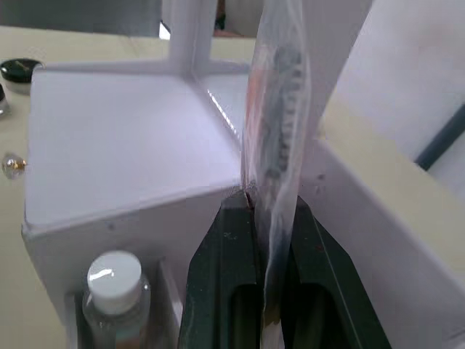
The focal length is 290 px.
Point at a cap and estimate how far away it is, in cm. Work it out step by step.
Position in the image: (113, 275)
Endpoints: (114, 251), (114, 314)
Size in the image = 314 - 251 = 63 px
True size ≈ 2.9 cm
Depth = focal length × true size / size in the image = 290 × 2.9 / 63 = 13.3 cm
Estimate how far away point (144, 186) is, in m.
0.15
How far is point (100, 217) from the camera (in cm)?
13.7
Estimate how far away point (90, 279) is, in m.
0.12
